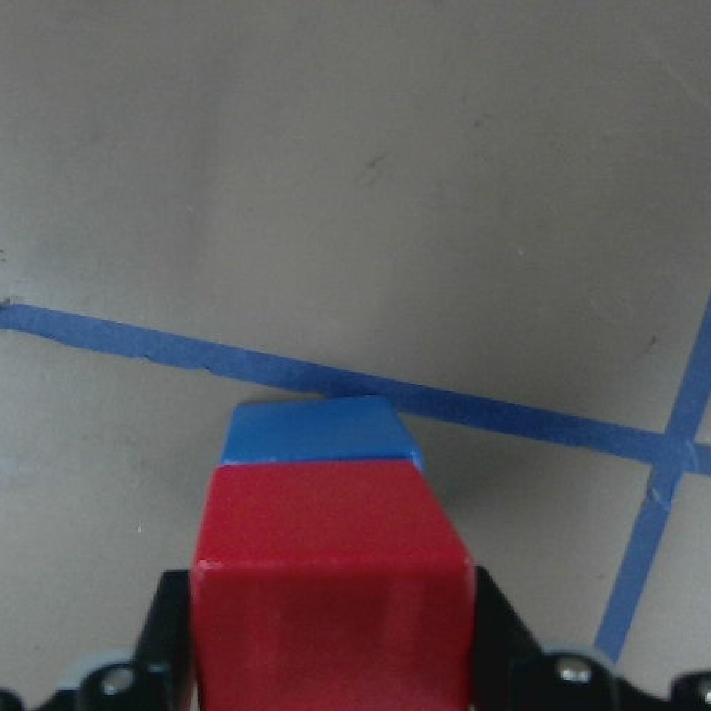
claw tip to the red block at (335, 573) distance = 3.9 cm
